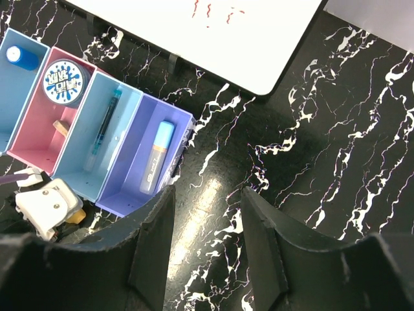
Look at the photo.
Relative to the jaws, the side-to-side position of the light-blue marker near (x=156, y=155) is 8 centimeters to the left.
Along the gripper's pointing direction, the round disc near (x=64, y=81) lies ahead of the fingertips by 22 centimeters.
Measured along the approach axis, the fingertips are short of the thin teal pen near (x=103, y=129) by 22 centimeters.
